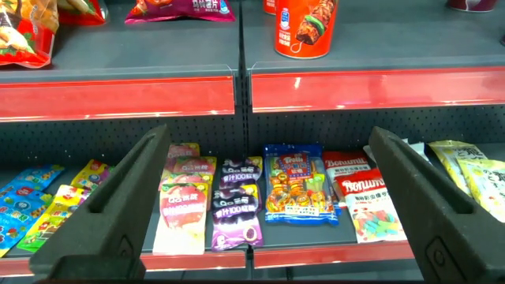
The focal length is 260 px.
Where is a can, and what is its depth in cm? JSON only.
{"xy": [305, 16], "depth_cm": 26.2}
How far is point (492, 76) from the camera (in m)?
0.271
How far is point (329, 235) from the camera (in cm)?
57.7
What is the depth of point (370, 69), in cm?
26.6
